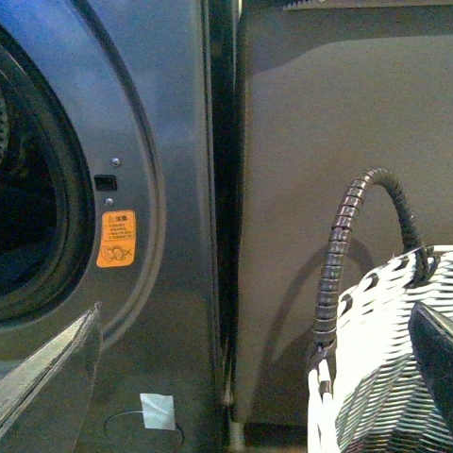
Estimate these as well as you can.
Operator: How far must the end effector move forward until its tips are level with the yellow sticker located at (117, 244)? Roughly is fine.
Robot: Around 218 mm.
Operator: Starting from the current fingertip position, how should the arm move in the gripper frame to reach the woven white basket located at (376, 406)? Roughly is fine.
Robot: 161 mm to the right, 287 mm down, 172 mm forward.
Operator: teleop check: sideways distance from claw to the yellow sticker located at (117, 244)? Roughly is fine.
Robot: 99 mm to the left.
Operator: Is the dark handle located at (323, 344) to your left, gripper-wise?
Robot: Nope.
Operator: Up-down offset from the TCP line to the dark handle located at (323, 344), per the wrist camera? Roughly is fine.
Robot: 85 mm down.
